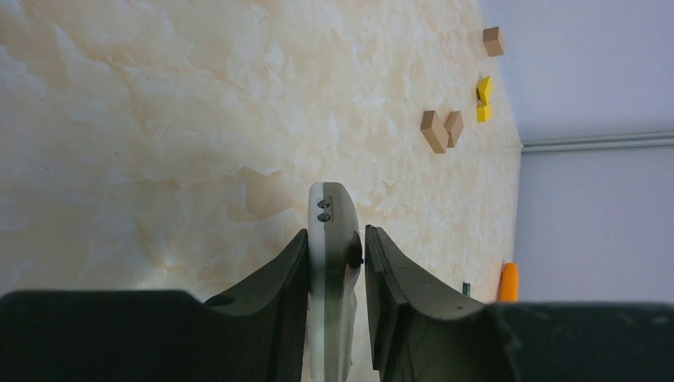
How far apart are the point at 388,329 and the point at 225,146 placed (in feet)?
0.41

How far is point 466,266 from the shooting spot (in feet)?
1.68

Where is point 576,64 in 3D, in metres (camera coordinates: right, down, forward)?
(0.457, -0.247, 0.662)

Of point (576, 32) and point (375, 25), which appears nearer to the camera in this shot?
point (375, 25)

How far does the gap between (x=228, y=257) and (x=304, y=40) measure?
0.466ft

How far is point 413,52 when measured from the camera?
13.98 inches

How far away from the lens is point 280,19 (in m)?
0.20

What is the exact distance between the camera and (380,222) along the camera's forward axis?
303 mm

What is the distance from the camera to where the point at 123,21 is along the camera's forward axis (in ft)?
0.44

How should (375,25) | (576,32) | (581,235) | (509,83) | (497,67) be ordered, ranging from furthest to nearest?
(581,235) → (509,83) → (497,67) → (576,32) → (375,25)

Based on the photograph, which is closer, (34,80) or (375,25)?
(34,80)

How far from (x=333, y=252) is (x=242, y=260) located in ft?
0.28

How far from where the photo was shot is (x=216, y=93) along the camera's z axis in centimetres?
17.0

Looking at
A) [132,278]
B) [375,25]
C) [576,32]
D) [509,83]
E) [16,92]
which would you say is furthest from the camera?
[509,83]

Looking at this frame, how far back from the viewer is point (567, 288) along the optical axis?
0.78m

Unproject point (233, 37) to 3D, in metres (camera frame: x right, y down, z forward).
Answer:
(-0.057, -0.080, 0.178)

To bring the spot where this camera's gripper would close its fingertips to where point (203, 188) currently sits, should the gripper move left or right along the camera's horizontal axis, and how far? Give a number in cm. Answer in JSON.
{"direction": "left", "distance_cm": 6.7}

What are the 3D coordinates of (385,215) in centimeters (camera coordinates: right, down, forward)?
(3.9, 2.2, 31.0)

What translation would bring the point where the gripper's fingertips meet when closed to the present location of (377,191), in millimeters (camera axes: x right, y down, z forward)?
(31, -19, 149)

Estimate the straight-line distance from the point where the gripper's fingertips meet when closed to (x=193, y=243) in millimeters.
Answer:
71

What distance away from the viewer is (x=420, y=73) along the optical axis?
37.1cm

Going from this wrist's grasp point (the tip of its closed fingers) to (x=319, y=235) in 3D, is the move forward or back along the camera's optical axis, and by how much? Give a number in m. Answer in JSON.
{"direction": "back", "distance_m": 0.031}

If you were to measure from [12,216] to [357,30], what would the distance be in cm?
24.0

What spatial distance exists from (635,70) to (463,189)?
467 millimetres

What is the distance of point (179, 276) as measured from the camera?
0.15 meters

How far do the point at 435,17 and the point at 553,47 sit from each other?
371 mm

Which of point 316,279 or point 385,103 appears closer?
point 316,279
